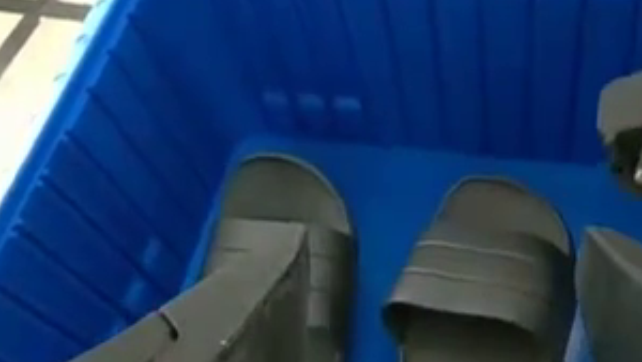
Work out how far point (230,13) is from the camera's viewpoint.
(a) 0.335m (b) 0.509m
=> b
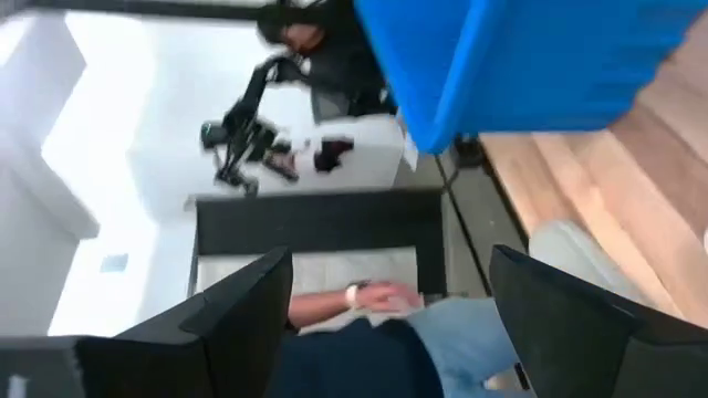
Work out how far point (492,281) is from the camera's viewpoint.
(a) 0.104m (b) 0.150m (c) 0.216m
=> a
